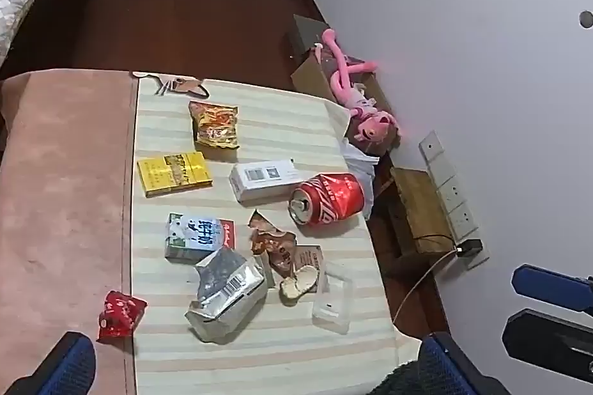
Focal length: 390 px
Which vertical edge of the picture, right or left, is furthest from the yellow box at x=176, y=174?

right

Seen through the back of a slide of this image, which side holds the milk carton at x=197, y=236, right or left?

right

